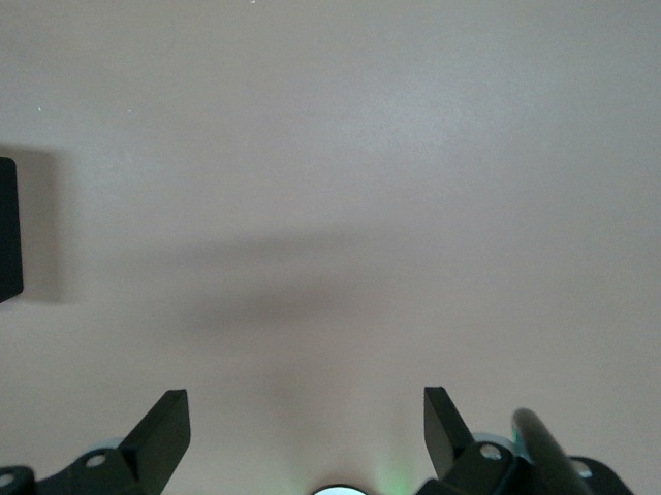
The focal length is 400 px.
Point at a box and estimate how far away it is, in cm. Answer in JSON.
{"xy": [8, 228], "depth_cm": 62.0}
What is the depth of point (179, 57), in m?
0.579
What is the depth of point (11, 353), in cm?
69.4
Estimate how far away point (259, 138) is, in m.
0.595
